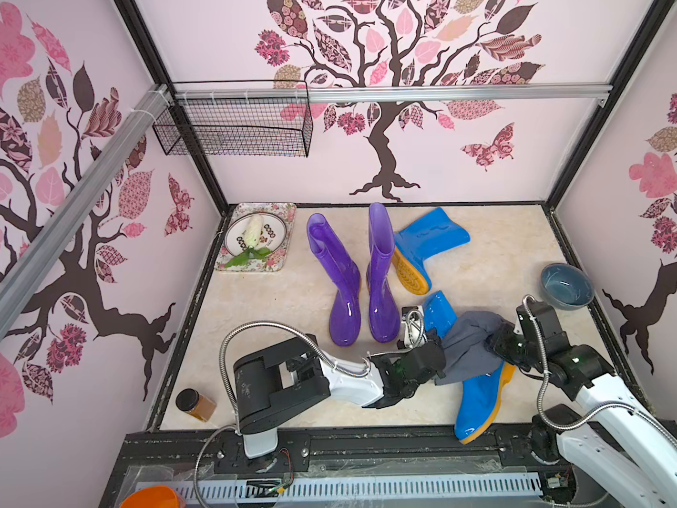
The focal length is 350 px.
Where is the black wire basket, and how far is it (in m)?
(269, 129), 0.821 m
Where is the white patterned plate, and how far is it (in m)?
(274, 230), 1.149 m
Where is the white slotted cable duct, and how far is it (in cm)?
(223, 494), 70.7 cm
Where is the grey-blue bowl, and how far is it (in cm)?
(565, 288), 100.4 cm
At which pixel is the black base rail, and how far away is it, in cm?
(187, 456), 75.5 cm
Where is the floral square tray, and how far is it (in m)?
(259, 236), 1.098 m
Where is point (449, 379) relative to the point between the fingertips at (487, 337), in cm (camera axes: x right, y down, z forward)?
-9.8, 8.4, -4.3
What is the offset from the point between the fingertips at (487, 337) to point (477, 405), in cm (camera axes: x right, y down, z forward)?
-4.5, 12.4, -7.8
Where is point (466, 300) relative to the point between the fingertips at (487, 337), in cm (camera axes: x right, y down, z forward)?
-1.0, -6.0, 15.5
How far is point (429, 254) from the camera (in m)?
1.085
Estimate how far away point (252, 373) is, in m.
0.470
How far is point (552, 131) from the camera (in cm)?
108.9
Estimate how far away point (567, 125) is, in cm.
107.2
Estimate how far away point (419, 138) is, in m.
1.082
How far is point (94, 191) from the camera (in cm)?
65.3
